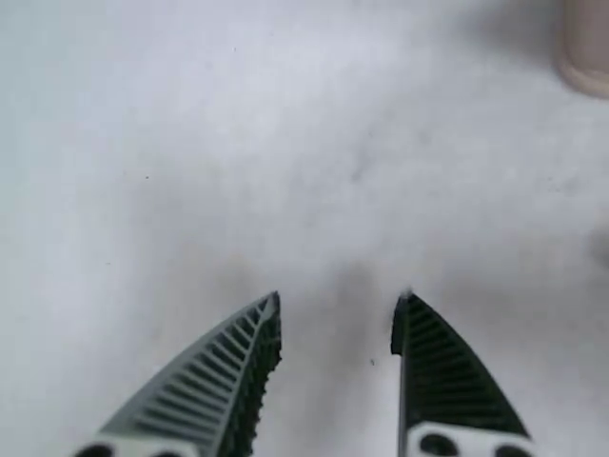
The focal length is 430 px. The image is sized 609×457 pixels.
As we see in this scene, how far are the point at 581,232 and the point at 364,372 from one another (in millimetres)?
76

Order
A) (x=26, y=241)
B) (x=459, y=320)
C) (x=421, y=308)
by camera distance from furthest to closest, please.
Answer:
(x=26, y=241) → (x=459, y=320) → (x=421, y=308)

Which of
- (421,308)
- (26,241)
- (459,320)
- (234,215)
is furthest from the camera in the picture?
(26,241)

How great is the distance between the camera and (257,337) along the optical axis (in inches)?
4.19

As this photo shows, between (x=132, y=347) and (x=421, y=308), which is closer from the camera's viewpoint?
(x=421, y=308)

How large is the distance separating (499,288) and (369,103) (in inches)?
3.02

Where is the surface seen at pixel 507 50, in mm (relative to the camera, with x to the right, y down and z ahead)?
(68, -59, 144)

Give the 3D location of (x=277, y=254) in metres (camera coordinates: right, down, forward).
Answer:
(-0.010, 0.010, 0.154)

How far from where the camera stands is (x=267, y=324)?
0.11 m

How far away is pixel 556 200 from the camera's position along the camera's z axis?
0.13 m

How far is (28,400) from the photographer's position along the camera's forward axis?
174mm

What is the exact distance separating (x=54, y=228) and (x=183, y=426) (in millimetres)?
145

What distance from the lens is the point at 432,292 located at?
13.4 centimetres

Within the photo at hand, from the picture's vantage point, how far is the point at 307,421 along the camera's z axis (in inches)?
5.40

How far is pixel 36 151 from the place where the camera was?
0.20 meters

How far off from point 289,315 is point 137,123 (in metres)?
0.11

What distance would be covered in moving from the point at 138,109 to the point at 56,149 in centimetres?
4.6

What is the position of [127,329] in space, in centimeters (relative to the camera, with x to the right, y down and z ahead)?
(-6.8, 3.9, 16.7)

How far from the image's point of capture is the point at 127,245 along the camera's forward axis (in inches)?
6.92

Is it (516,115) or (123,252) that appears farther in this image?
(123,252)

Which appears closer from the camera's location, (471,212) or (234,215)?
(471,212)

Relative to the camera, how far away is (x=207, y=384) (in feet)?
0.30

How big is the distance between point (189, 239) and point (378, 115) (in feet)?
0.28
